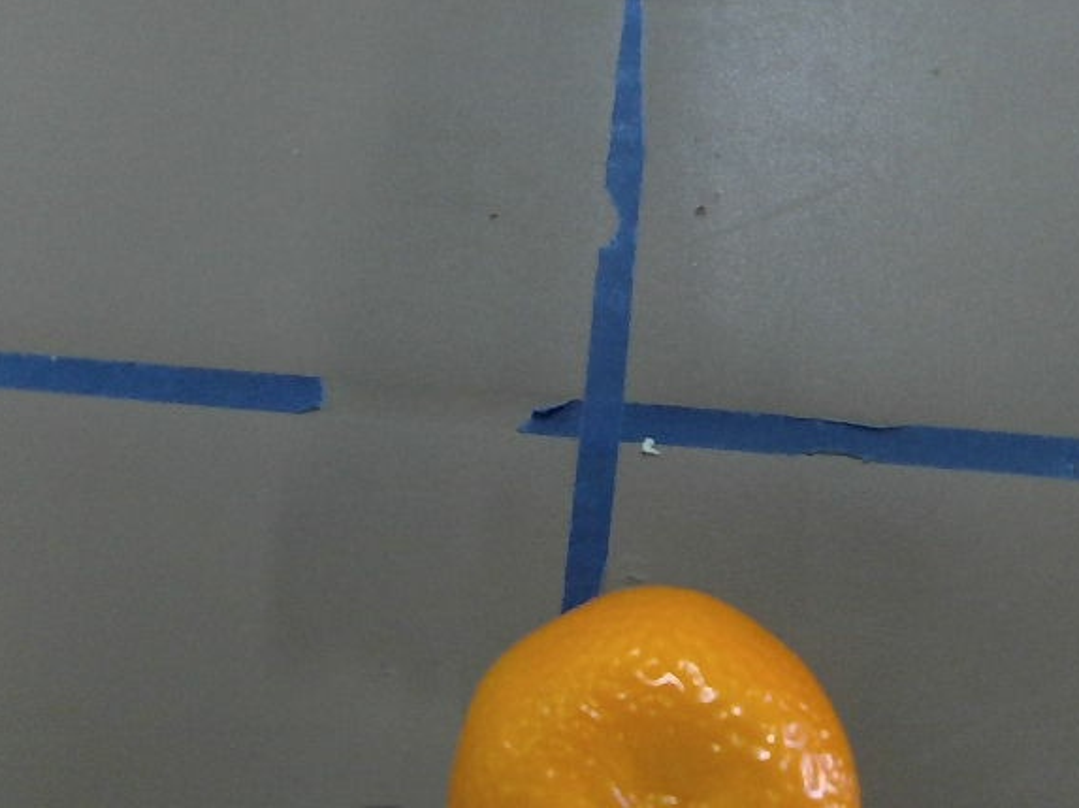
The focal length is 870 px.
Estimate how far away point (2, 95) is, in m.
0.249
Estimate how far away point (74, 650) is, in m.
0.212
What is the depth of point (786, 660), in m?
0.167
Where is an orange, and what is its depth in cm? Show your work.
Pixel: (652, 699)
Edges: (475, 696), (825, 696)
Size in the image = 825 - 475 = 350 px
Real size ~ 6.6 cm
Depth = focal length * real size / size in the image = 870 * 6.6 / 350 = 16.4 cm
